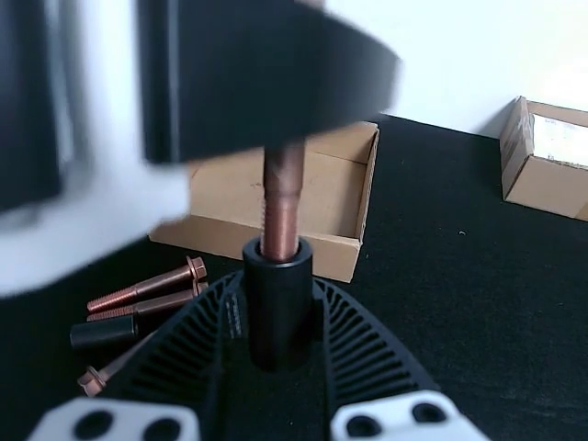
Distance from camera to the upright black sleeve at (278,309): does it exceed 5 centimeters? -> yes
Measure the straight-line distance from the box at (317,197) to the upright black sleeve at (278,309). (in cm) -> It's about 25.0 centimeters.
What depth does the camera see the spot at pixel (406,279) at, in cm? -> Maybe 30.4 centimeters.
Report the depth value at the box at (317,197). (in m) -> Roughly 0.360 meters from the viewpoint.
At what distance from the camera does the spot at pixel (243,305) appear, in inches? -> I'd estimate 4.8 inches.
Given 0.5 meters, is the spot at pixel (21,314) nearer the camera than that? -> yes
